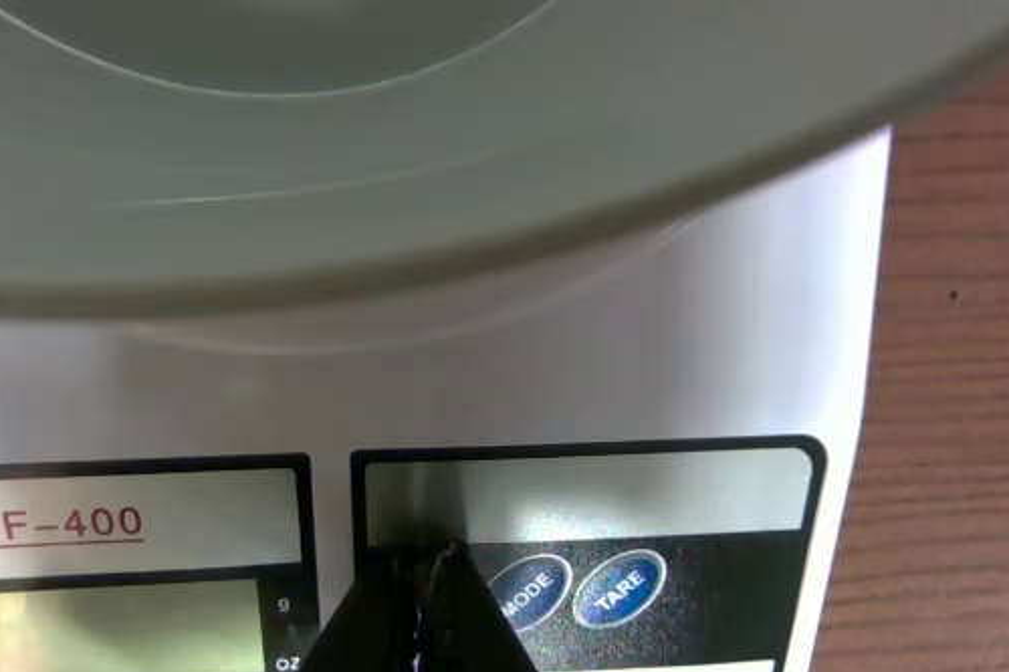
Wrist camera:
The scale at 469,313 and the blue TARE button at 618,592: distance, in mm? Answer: Straight line: 49 mm.
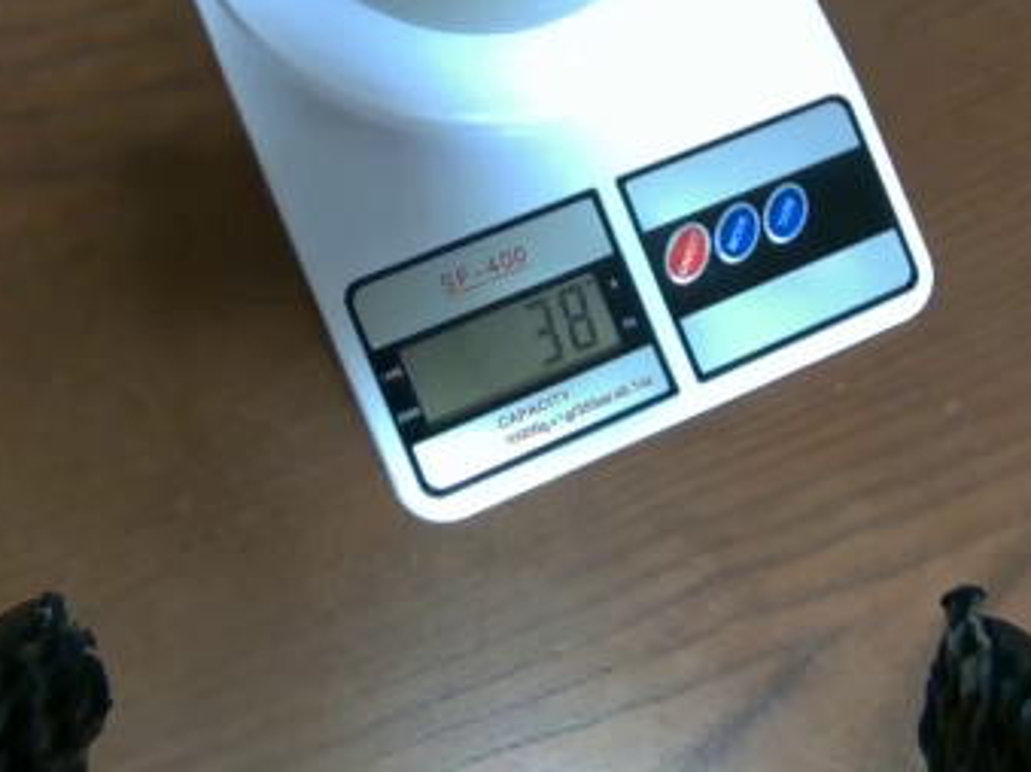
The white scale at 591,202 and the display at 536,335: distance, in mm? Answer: Straight line: 36 mm.
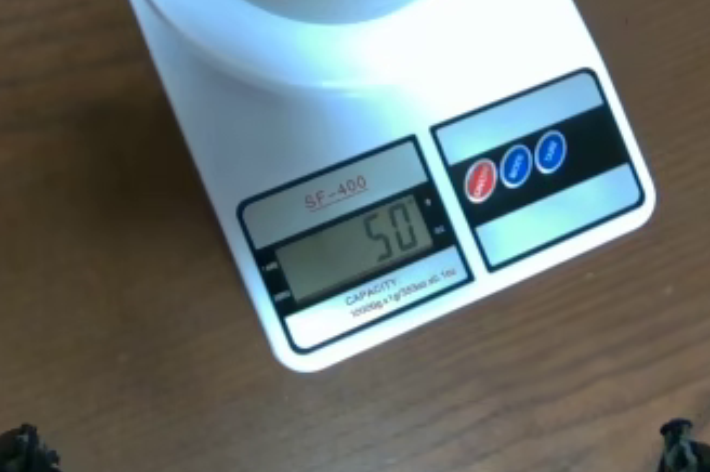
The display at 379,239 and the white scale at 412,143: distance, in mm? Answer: Straight line: 35 mm.
